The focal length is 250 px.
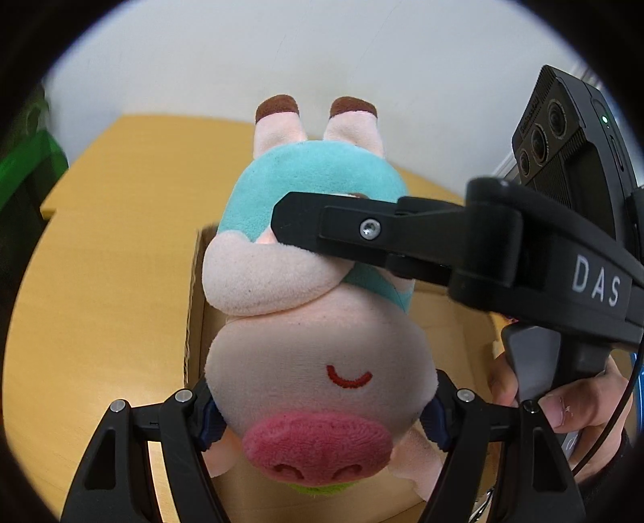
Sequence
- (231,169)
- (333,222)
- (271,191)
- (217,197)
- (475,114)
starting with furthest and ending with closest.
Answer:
1. (475,114)
2. (231,169)
3. (217,197)
4. (271,191)
5. (333,222)

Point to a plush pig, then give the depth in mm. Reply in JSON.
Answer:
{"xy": [317, 362], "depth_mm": 66}

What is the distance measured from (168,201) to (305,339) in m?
0.374

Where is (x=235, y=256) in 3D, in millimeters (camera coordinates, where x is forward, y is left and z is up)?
(75, 28, 7)

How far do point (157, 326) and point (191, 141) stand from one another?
0.415 metres

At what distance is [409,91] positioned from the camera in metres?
0.524

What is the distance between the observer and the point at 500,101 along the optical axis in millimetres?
517

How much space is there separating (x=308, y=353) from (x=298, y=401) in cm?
1.4

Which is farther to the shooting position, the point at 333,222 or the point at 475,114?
the point at 475,114

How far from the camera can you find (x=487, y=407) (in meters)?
0.064

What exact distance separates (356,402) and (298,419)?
17 mm

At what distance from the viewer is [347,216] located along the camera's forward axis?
0.197 ft

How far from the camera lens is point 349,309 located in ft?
0.241

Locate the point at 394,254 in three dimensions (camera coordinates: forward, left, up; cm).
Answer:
(5.8, -1.7, 0.6)

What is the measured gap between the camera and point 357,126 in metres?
0.110

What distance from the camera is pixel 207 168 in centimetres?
39.3

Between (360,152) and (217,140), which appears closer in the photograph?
(360,152)

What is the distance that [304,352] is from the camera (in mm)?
67
